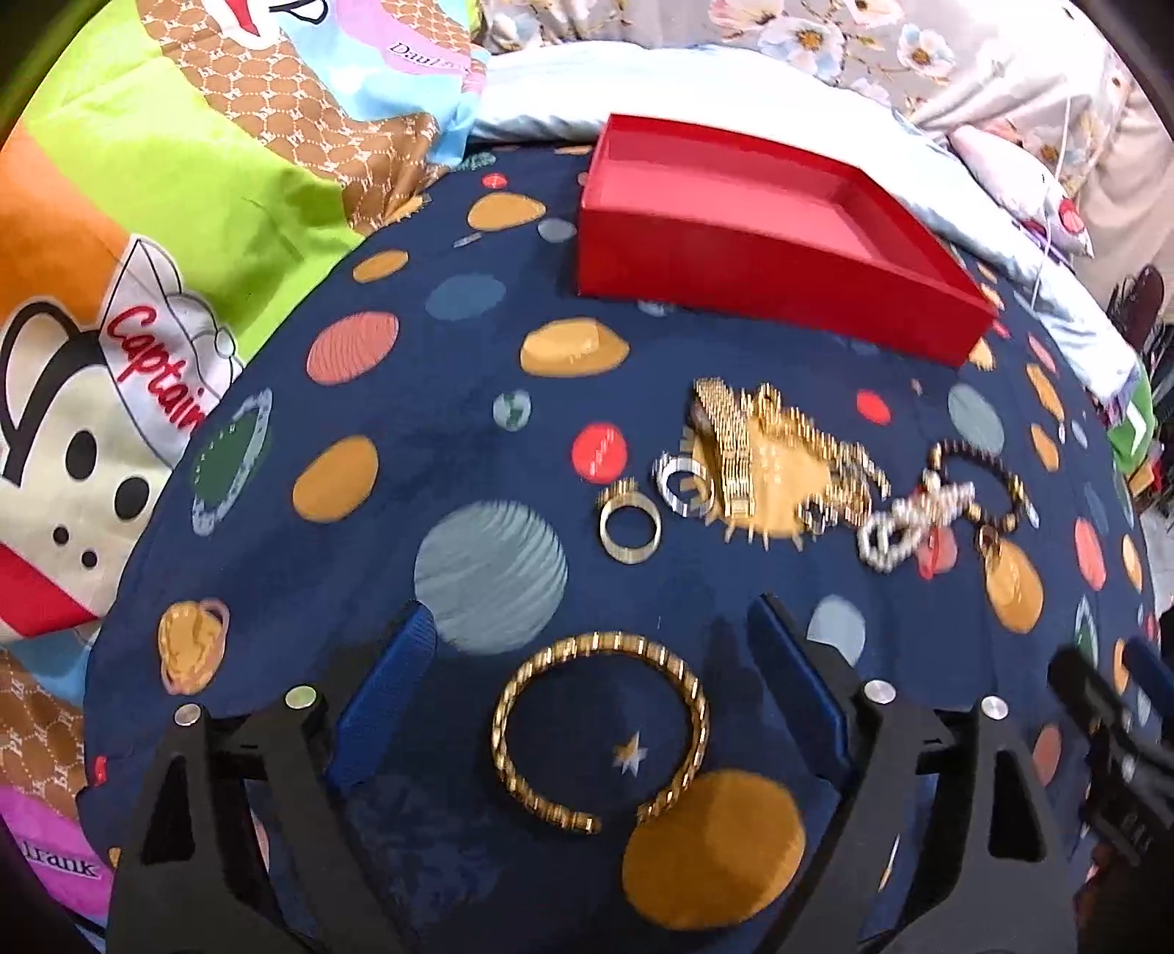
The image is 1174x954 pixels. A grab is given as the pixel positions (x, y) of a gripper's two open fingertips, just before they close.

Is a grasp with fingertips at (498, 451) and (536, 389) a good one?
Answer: Yes

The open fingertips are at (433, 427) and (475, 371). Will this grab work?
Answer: No

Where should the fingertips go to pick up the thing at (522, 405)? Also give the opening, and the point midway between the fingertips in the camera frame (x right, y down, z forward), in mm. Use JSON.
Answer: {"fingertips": [[495, 452], [529, 385]], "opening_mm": 33, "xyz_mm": [-27, -22, 164]}

